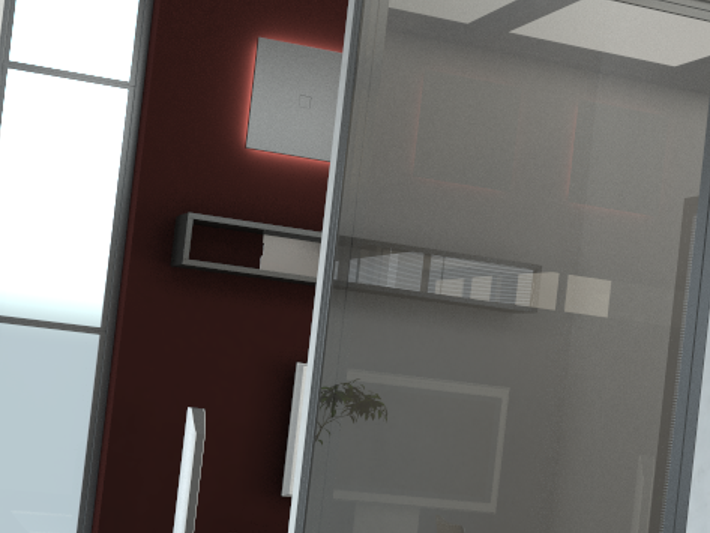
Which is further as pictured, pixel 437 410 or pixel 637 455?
pixel 437 410

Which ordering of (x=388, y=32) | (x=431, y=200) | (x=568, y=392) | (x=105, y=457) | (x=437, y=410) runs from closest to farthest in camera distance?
(x=568, y=392)
(x=437, y=410)
(x=431, y=200)
(x=388, y=32)
(x=105, y=457)

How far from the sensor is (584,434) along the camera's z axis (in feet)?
7.64

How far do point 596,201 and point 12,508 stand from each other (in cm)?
606

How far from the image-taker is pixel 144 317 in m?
7.84

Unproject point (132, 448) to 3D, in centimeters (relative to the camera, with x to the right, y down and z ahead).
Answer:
(-132, 108, 778)

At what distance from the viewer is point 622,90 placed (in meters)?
2.38

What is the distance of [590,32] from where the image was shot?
251cm

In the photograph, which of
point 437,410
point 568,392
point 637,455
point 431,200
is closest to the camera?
point 637,455

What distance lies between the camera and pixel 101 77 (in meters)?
8.02

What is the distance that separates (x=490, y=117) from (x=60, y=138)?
5.47 metres

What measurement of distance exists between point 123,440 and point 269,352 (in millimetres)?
1041

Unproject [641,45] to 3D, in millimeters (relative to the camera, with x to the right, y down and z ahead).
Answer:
(488, -376, 2340)

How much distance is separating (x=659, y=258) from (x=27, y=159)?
6178mm

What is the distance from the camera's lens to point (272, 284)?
8131 mm

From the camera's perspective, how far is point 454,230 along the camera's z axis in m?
2.94

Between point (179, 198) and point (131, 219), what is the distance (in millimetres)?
315

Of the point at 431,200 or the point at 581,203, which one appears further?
the point at 431,200

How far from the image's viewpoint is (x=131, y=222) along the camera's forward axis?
7.91 metres

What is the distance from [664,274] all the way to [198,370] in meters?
5.97

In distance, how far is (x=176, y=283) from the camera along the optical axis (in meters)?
7.92

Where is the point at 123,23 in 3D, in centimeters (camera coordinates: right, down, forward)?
(-140, -147, 808)

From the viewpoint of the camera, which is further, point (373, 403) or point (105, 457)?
point (105, 457)
